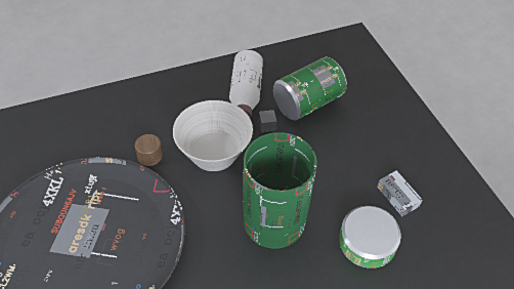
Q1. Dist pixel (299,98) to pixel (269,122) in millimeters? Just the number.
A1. 63

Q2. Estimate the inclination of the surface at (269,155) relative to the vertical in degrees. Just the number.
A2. 0

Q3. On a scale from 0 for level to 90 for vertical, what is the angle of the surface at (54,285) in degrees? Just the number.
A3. 0

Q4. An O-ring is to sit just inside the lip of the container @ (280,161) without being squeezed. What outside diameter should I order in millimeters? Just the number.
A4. 89

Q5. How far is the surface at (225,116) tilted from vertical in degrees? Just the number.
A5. 23

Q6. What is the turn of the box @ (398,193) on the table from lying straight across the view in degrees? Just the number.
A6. 60

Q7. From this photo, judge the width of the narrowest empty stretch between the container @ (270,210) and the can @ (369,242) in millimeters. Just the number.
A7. 51

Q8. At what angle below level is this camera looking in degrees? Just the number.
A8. 52

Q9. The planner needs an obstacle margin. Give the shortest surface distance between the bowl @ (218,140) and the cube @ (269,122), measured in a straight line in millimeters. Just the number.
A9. 39

